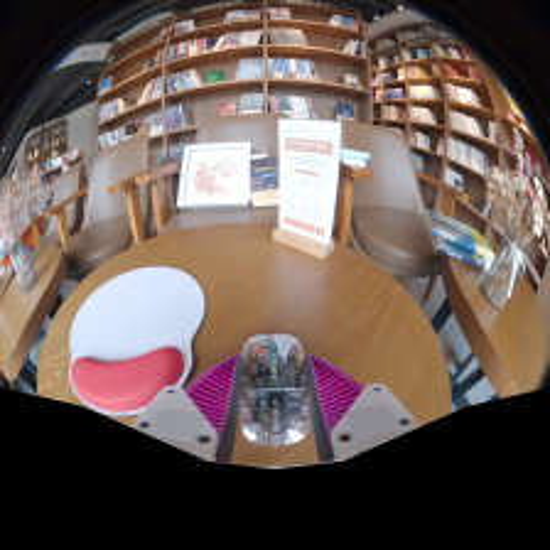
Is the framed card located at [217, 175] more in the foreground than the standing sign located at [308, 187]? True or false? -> False
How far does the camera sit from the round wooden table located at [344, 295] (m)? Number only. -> 0.284
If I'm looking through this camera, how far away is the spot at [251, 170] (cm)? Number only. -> 80.6
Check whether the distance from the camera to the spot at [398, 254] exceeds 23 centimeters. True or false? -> True
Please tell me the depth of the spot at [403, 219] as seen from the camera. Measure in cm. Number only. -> 77.5
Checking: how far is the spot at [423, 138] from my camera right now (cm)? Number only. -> 178.5
